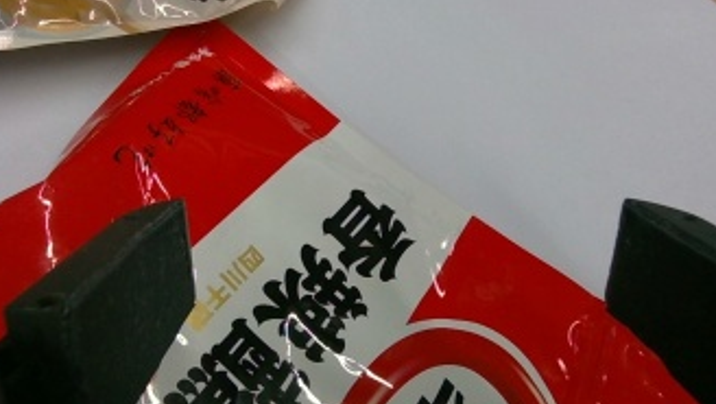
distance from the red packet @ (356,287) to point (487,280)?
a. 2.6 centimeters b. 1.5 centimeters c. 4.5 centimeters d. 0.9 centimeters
c.
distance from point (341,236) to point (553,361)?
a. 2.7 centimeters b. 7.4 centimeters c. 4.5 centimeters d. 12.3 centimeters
b.
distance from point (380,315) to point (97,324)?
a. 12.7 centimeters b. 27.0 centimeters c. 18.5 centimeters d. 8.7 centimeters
d.
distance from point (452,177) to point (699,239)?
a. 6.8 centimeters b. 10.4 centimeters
b.
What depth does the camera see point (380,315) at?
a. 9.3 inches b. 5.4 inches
b.
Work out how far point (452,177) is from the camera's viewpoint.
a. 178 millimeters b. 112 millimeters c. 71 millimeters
a.
